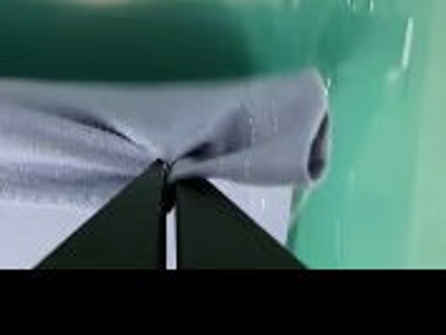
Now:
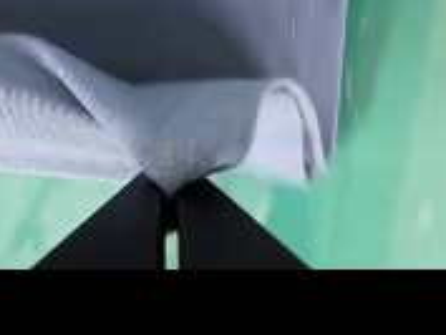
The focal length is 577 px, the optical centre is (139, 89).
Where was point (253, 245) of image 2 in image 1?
on the gripper
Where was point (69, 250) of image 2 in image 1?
on the gripper
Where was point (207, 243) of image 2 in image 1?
on the gripper
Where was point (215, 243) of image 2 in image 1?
on the gripper
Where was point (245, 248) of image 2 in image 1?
on the gripper
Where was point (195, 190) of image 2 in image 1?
on the gripper
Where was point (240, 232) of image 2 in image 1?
on the gripper
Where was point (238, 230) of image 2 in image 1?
on the gripper
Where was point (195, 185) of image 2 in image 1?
on the gripper
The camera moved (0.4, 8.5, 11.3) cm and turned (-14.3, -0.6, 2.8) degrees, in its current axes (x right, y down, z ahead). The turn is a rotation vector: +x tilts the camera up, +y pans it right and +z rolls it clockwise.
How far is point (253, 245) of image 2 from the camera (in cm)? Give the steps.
Same point in image 1: it moves with the camera, so can't triangulate
Depth by eye ≈ 11.4 cm
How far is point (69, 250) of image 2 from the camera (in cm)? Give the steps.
Same point in image 1: it moves with the camera, so can't triangulate
Depth by eye ≈ 11.1 cm
